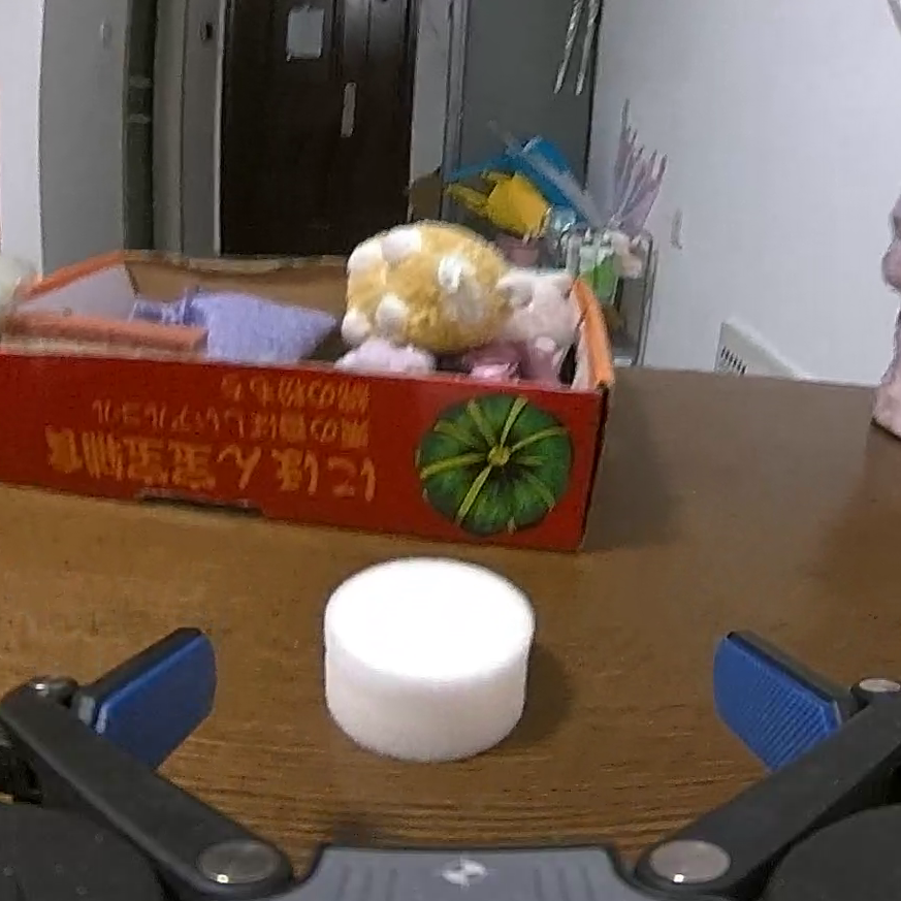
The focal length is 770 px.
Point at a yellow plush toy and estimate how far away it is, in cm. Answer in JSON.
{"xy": [427, 286], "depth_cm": 30.1}
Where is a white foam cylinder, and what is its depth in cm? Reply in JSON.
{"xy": [427, 645], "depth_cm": 19.9}
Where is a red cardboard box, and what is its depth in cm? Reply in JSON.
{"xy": [440, 458], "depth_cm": 29.2}
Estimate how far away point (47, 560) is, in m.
0.271
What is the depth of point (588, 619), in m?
0.266
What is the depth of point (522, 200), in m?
2.425
